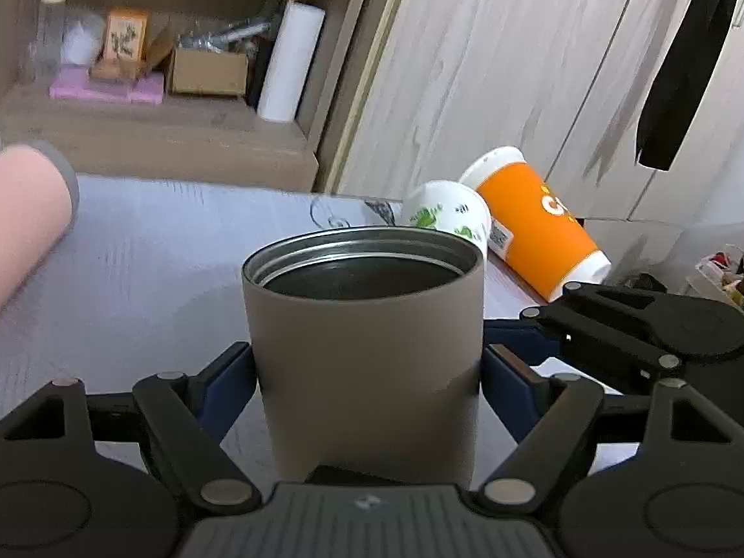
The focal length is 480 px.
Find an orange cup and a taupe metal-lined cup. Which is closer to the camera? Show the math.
Orange cup: at (540, 241), depth: about 35.7 cm
Taupe metal-lined cup: at (364, 323), depth: about 10.5 cm
Compare the depths: 10.5 < 35.7
Closer to the camera: taupe metal-lined cup
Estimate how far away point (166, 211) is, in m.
0.307
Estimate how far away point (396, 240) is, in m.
0.152
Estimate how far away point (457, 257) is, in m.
0.140
